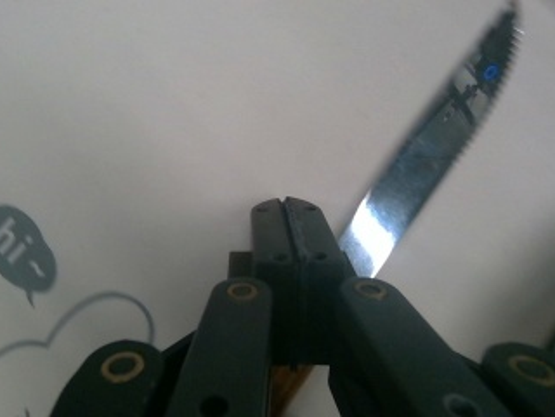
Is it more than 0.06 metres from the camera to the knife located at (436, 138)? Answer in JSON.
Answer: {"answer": true}
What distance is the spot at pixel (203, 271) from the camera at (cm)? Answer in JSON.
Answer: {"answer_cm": 11.3}
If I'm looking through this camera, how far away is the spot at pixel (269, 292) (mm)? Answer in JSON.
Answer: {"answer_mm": 71}
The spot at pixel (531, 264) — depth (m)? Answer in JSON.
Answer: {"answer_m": 0.114}
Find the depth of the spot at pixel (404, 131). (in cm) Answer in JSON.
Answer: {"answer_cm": 11.8}
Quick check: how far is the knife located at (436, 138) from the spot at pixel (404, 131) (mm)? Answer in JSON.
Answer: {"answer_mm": 9}
